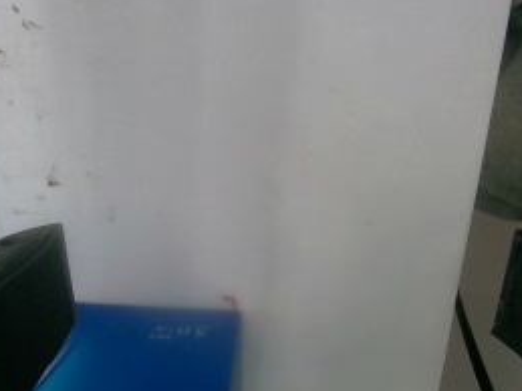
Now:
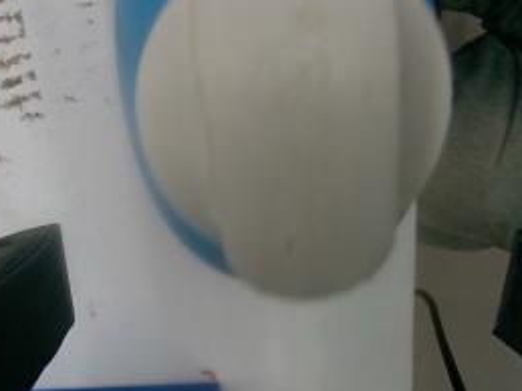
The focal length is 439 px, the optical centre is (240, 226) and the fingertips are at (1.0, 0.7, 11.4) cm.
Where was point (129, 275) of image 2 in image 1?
[158, 177]
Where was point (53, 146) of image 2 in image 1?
[92, 12]
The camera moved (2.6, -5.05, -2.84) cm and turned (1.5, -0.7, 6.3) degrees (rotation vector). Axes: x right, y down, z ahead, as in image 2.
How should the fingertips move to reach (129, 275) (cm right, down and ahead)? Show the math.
Match in image 1: (158, 177)
Lens distortion: small
With the camera's turn undone = (158, 177) rotated by (-1.5, 0.7, -6.3) degrees = (159, 198)
Disparity in y = 198 − 275 = -77 px
Pixels from centre = 198 − 226 = -28 px
Depth = (focal length × move down − pixels from centre × move ahead) / disparity = (439 × (-5.05) − (-28) × (-2.84)) / (-77) = (-2216.95 − 79.52) / (-77) = -2296.47 / (-77) = 29.8 cm
Right of the camera = (x − centre x) × depth / focal length = (129 − 240) × 29.8 / 439 = -7.5 cm
Down from the camera = (y − centre y) × depth / focal length = (275 − 226) × 29.8 / 439 = 3.3 cm
Offset = (right, down, depth) − fingertips = (-7.5, 3.3, 29.8) − (1.0, 0.7, 11.4) = (-8.5, 2.6, 18.4) cm
Between the fingers? no
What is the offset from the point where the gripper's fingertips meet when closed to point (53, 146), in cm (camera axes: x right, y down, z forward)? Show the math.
Match in image 1: (92, 12)
Lens distortion: small
With the camera's turn undone = (92, 12) rotated by (-1.5, 0.7, -6.3) degrees = (78, 44)
Disparity in y = 44 − 146 = -102 px
Pixels from centre = 44 − 226 = -182 px
Depth = (focal length × move down − pixels from centre × move ahead) / disparity = (439 × (-5.05) − (-182) × (-2.84)) / (-102) = (-2216.95 − 516.88) / (-102) = -2733.83 / (-102) = 26.8 cm
Right of the camera = (x − centre x) × depth / focal length = (53 − 240) × 26.8 / 439 = -11.4 cm
Down from the camera = (y − centre y) × depth / focal length = (146 − 226) × 26.8 / 439 = -4.9 cm
Offset = (right, down, depth) − fingertips = (-11.4, -4.9, 26.8) − (1.0, 0.7, 11.4) = (-12.4, -5.6, 15.4) cm
Between the fingers? no
